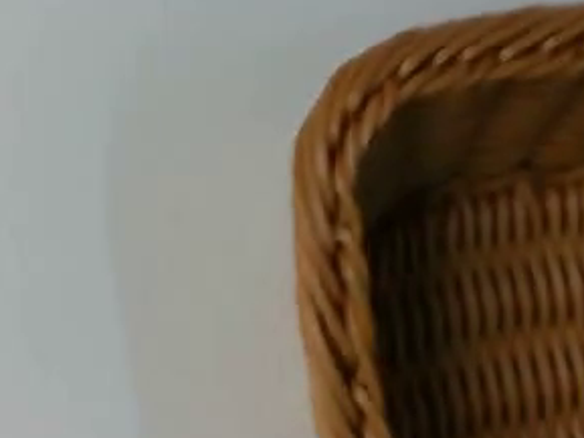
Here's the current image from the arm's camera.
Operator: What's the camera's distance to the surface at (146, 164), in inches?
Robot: 12.7
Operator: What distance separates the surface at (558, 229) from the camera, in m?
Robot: 0.349
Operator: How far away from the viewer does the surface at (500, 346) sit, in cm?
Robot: 34.2
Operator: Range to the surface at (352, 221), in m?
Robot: 0.271
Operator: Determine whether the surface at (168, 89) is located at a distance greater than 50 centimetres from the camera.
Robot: No
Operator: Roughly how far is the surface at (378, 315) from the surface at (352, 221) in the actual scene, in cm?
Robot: 6.6
